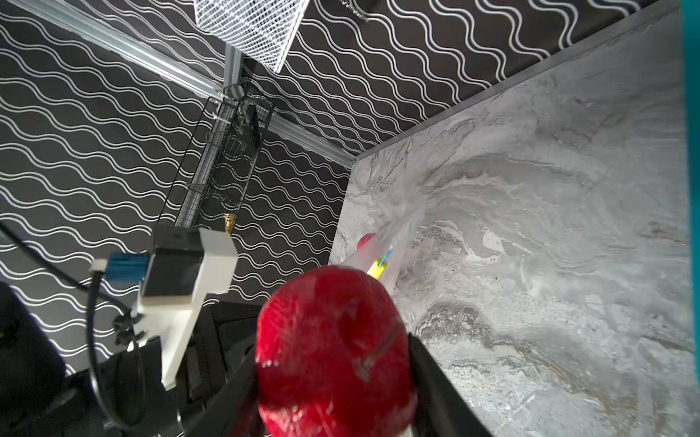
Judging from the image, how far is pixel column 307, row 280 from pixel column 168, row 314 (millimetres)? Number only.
124

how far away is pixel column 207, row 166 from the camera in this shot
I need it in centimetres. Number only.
62.6

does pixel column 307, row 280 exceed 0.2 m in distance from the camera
no

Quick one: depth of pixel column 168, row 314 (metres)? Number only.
0.151

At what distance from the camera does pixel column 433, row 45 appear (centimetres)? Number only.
39.1

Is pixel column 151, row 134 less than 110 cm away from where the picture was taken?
yes

